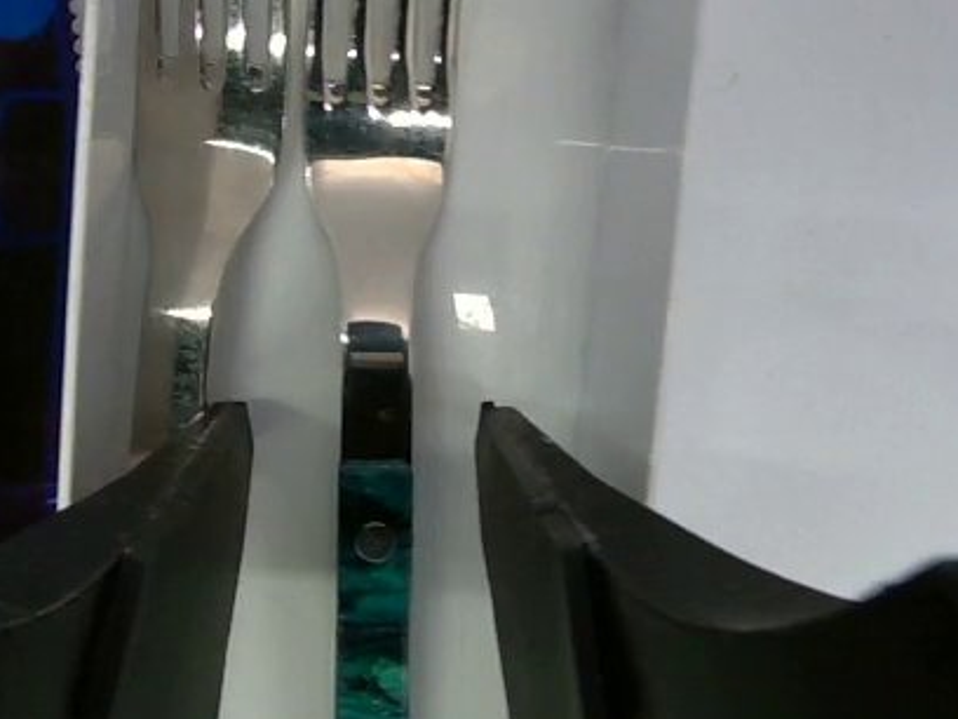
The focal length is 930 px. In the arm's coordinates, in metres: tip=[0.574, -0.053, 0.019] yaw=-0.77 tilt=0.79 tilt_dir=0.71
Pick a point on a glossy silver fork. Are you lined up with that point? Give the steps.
Glossy silver fork: at (372, 229)
Where the gripper would land if lowered vertically: (358, 424)
Offset right in the image ≈ 0.003 m
Offset up in the image ≈ 0.032 m
Image right, in the arm's axes = (cos(yaw), sin(yaw)) = (cos(-0.77), sin(-0.77)) = (0.718, -0.696)
Image up, in the arm's axes = (-sin(yaw), cos(yaw)) = (0.696, 0.718)
Move = offset right · image right + offset up · image up = 0.003 · (0.718, -0.696) + 0.032 · (0.696, 0.718) = (0.024, 0.021) m
New position = tip + move = (0.574, -0.053) + (0.024, 0.021) = (0.598, -0.032) m
Distance to move = √(0.024² + 0.021²) = 0.032 m
Lined up (within 0.02 m)? 0.032 ≥ 0.02, so no
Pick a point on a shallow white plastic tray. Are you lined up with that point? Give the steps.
Shallow white plastic tray: at (625, 88)
Where the gripper would land if lowered vertically: (358, 424)
Offset right in the image ≈ 0.044 m
Offset up in the image ≈ 0.054 m
Image right, in the arm's axes = (cos(yaw), sin(yaw)) = (cos(-0.77), sin(-0.77)) = (0.718, -0.696)
Image up, in the arm's axes = (-sin(yaw), cos(yaw)) = (0.696, 0.718)
Move = offset right · image right + offset up · image up = 0.044 · (0.718, -0.696) + 0.054 · (0.696, 0.718) = (0.069, 0.008) m
New position = tip + move = (0.574, -0.053) + (0.069, 0.008) = (0.643, -0.045) m
Distance to move = √(0.069² + 0.008²) = 0.069 m
Lined up (within 0.02 m)? 0.069 ≥ 0.02, so no
